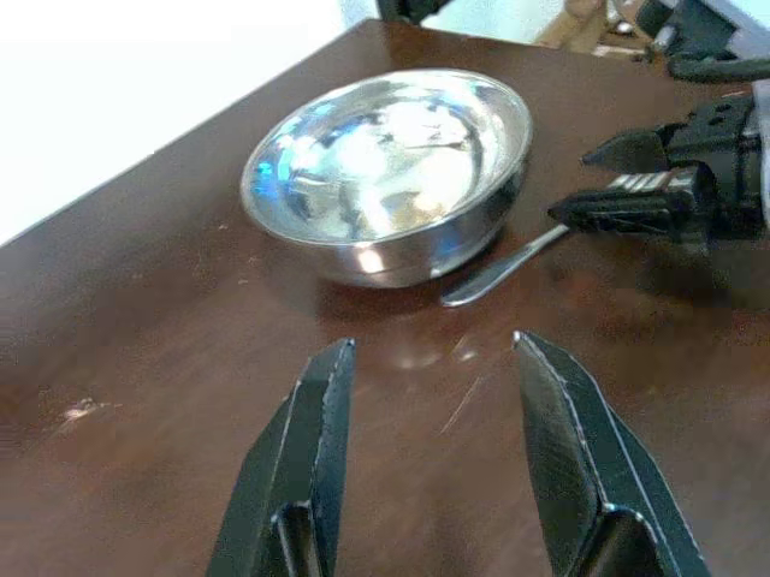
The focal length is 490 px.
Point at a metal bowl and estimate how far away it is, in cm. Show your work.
Position in the image: (389, 179)
Edge pixels: (242, 178), (520, 178)
Span in pixels = 520 − 242 = 278 px
Physical span ≈ 16.3 cm
Depth = focal length × physical span / span in pixels = 490 × 16.3 / 278 = 28.7 cm
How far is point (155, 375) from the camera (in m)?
0.289
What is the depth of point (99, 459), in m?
0.257
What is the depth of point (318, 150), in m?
0.324
